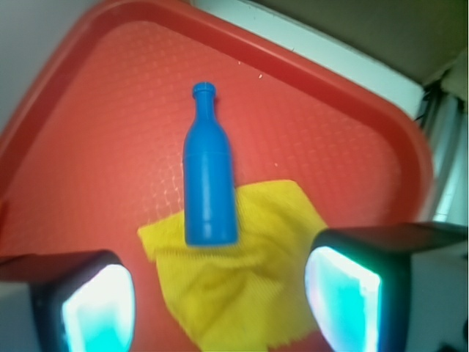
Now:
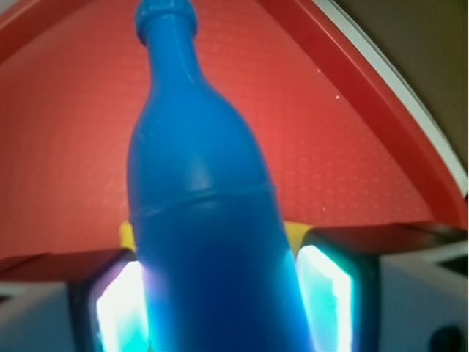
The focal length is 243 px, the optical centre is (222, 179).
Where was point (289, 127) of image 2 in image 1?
[230, 114]
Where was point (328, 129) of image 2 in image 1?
[262, 102]
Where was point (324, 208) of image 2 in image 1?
[277, 162]
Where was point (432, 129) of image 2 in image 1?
[365, 60]
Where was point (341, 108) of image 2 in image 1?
[268, 82]
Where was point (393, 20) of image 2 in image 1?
out of view
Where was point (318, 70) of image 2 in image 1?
[240, 61]
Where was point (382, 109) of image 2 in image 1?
[297, 70]
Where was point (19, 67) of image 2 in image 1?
[41, 147]
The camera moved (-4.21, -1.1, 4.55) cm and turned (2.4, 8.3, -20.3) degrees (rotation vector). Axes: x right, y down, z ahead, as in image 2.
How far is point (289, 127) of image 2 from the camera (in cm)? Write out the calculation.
Match in image 1: (230, 114)
Lens distortion: small
Without the rotation = (230, 114) rotated by (-2.4, -8.3, 20.3) degrees = (216, 125)
Disparity in x = 216 - 289 = -73 px
Pixels from centre = 216 - 222 = -6 px
Depth = (focal length * move right - pixels from centre * move ahead) / disparity = (243 * (-4.21) - (-6) * 4.55) / (-73) = (-1023.03 - (-27.3)) / (-73) = -995.73 / (-73) = 13.6 cm
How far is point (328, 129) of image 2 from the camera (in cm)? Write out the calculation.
Match in image 1: (262, 102)
Lens distortion: small
Without the rotation = (262, 102) rotated by (-2.4, -8.3, 20.3) degrees = (249, 126)
Disparity in x = 249 - 328 = -79 px
Pixels from centre = 249 - 222 = 27 px
Depth = (focal length * move right - pixels from centre * move ahead) / disparity = (243 * (-4.21) - 27 * 4.55) / (-79) = (-1023.03 - 122.85) / (-79) = -1145.88 / (-79) = 14.5 cm
